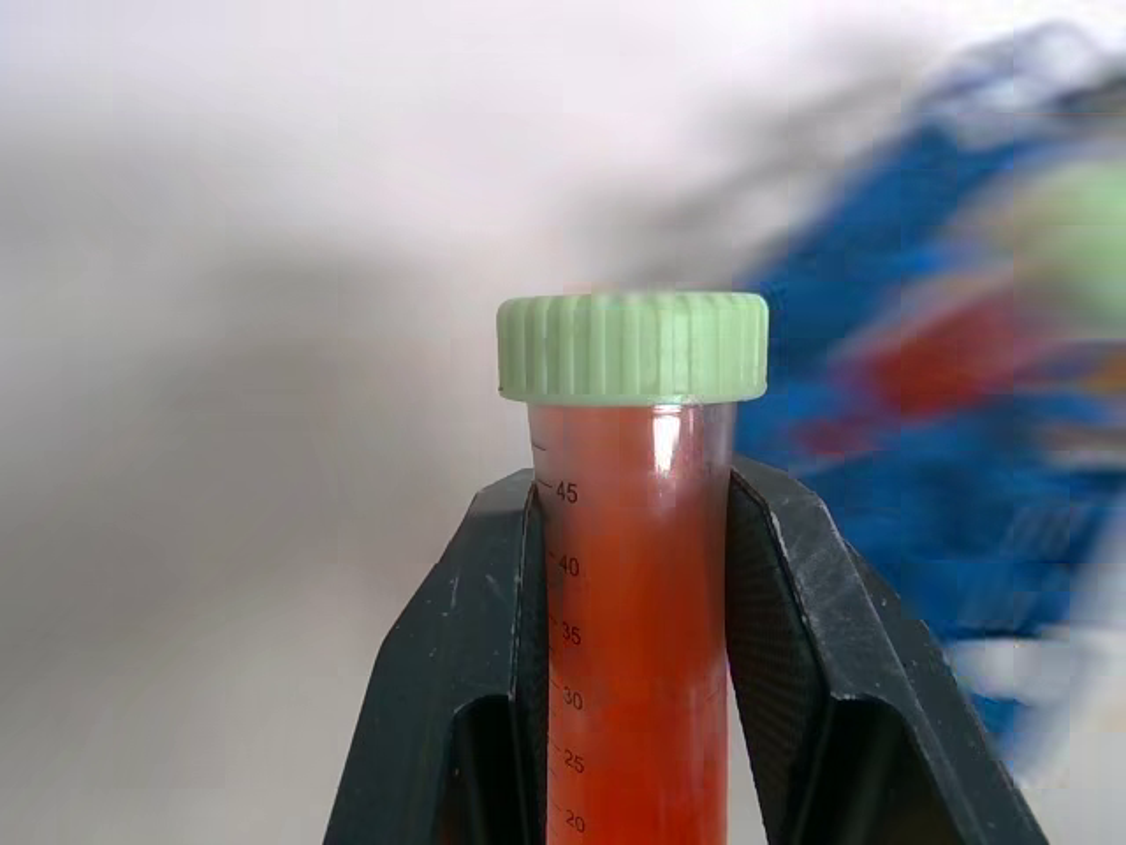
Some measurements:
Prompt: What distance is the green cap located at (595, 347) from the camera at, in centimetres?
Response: 7.5 cm

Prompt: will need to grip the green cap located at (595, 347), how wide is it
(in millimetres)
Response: 12 mm

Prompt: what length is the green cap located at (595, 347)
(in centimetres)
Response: 3.2 cm

